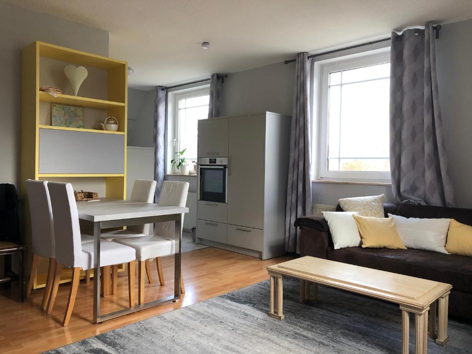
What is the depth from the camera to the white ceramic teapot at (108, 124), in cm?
391.4
